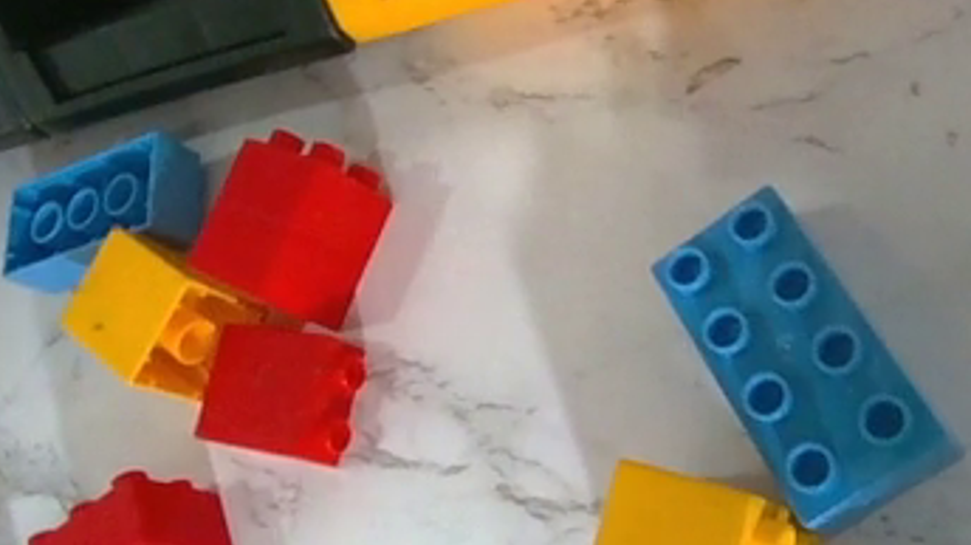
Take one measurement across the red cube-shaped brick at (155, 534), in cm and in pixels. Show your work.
Real size ~ 4.9 cm
Edge pixels: (32, 541), (227, 530)
Size in the image = sqrt((227 - 32)**2 + (541 - 530)**2) = 195 px
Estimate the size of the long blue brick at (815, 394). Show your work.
Real size ~ 6.4 cm
Edge pixels: (702, 233), (889, 499)
Size in the image = sqrt((889 - 702)**2 + (499 - 233)**2) = 325 px
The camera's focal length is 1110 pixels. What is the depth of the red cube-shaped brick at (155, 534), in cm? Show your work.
Distance from the camera = focal length * real size / size in the image = 1110 * 4.9 / 195 = 27.9 cm
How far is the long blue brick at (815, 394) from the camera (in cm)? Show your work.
Distance from the camera = focal length * real size / size in the image = 1110 * 6.4 / 325 = 21.9 cm
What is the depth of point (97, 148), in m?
0.379
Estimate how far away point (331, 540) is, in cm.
27.8
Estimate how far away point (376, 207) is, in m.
0.297
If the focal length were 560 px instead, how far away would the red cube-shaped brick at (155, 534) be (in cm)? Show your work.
Distance from the camera = focal length * real size / size in the image = 560 * 4.9 / 195 = 14.1 cm
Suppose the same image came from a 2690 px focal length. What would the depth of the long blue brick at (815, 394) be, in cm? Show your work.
Distance from the camera = focal length * real size / size in the image = 2690 * 6.4 / 325 = 53.0 cm
